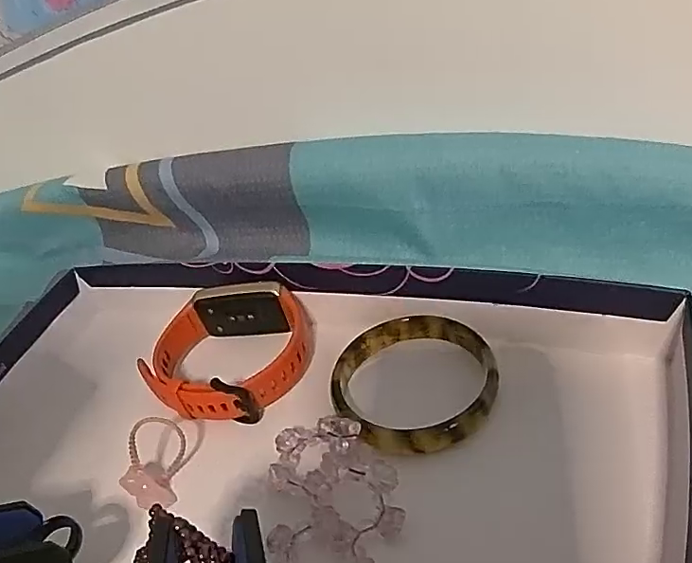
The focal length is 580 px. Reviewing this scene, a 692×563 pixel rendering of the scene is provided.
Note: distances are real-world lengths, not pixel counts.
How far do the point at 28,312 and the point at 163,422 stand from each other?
0.11m

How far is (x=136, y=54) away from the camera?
31.6 cm

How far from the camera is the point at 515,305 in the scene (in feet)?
0.69

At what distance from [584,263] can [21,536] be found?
264 millimetres

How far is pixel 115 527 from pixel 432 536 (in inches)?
4.48

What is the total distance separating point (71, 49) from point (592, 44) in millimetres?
300

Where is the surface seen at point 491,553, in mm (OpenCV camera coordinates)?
(46, 76, 154)

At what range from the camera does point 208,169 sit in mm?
333

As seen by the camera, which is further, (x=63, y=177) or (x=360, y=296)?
(x=63, y=177)

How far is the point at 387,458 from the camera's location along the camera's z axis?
18.8 centimetres

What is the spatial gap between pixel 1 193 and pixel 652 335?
47.4 centimetres

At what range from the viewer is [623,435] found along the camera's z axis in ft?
0.58

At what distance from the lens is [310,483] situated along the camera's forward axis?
18.5cm

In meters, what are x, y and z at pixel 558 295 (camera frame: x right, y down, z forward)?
(0.078, 0.002, 0.202)

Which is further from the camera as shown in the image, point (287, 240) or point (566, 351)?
point (287, 240)

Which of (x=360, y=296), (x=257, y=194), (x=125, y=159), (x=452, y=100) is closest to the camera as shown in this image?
(x=360, y=296)

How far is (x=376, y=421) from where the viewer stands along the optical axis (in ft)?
0.66

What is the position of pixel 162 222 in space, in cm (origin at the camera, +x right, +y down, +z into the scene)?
(-11.8, -4.1, 36.5)

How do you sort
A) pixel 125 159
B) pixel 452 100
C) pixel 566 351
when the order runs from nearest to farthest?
1. pixel 566 351
2. pixel 452 100
3. pixel 125 159

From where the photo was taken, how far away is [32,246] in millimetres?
423

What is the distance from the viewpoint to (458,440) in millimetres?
186

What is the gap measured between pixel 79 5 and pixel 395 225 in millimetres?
228

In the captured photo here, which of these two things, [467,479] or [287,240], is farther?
[287,240]
